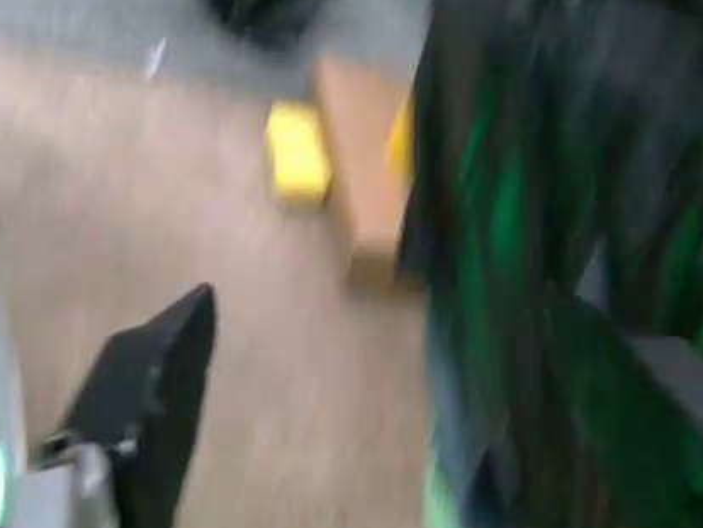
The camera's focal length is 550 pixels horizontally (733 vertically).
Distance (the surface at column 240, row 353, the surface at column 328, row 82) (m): 0.355
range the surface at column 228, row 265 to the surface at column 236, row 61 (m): 0.327
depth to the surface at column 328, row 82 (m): 0.789
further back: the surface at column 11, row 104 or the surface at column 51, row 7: surface at column 51, row 7
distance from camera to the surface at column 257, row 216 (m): 0.678
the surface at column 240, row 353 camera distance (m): 0.559
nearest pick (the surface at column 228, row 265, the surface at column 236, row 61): surface at column 228, row 265
